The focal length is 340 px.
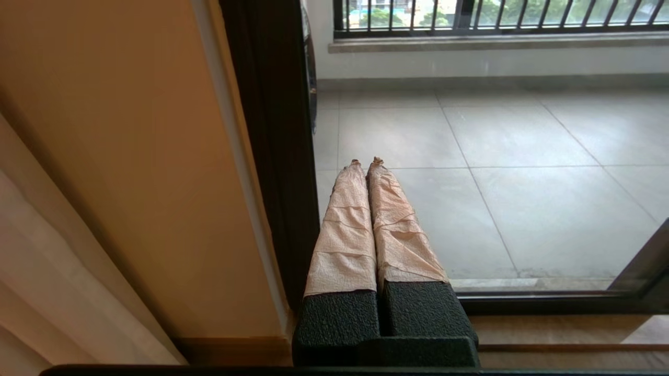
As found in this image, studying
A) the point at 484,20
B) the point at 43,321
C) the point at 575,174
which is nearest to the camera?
the point at 43,321

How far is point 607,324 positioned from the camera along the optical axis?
100.1 centimetres

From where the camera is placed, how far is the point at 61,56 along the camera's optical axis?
0.503 metres

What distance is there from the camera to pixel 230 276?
848mm

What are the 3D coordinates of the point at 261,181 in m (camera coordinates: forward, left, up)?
(0.750, 0.167, 0.028)

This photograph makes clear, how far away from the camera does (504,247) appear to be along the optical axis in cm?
134.2

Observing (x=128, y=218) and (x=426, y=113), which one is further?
(x=426, y=113)

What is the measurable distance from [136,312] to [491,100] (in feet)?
7.256

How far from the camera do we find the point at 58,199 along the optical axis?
2.165 ft

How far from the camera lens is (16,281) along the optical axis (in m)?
0.632

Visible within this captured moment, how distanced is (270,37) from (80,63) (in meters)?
0.291

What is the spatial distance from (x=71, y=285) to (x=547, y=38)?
2.766 meters

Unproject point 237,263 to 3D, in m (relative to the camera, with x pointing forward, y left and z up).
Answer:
(0.811, 0.237, -0.168)

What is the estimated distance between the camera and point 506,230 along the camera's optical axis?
140.5 cm

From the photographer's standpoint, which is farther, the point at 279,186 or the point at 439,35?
the point at 439,35

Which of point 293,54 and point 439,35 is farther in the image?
point 439,35

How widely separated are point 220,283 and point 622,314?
3.893 feet

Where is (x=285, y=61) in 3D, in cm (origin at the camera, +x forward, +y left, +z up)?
(57.6, 8.7, 22.6)

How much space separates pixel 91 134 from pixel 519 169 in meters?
1.747

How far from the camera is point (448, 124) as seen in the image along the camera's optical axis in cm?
204.7

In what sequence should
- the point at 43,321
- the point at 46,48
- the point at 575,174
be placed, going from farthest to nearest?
the point at 575,174, the point at 43,321, the point at 46,48

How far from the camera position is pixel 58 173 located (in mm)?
682

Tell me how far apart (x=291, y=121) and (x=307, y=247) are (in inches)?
14.98
